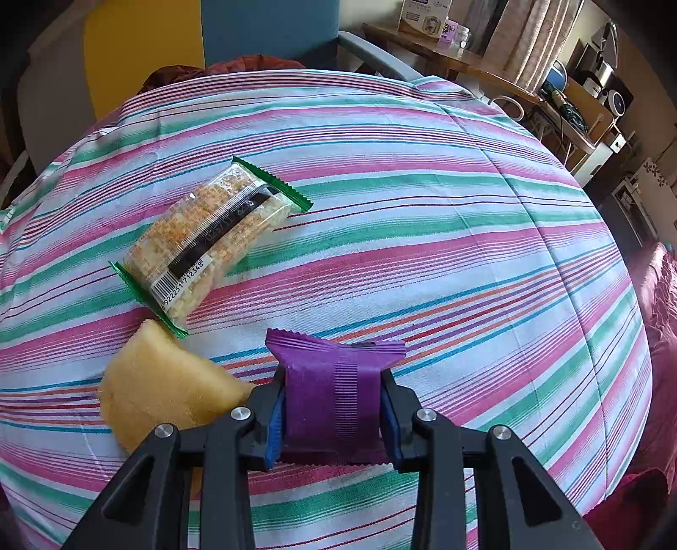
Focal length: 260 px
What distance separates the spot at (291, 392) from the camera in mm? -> 88
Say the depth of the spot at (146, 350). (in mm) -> 84
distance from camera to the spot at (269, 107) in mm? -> 208
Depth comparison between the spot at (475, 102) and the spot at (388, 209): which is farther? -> spot at (475, 102)
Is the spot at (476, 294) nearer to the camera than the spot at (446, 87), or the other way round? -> spot at (476, 294)
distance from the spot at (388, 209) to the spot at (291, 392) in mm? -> 132
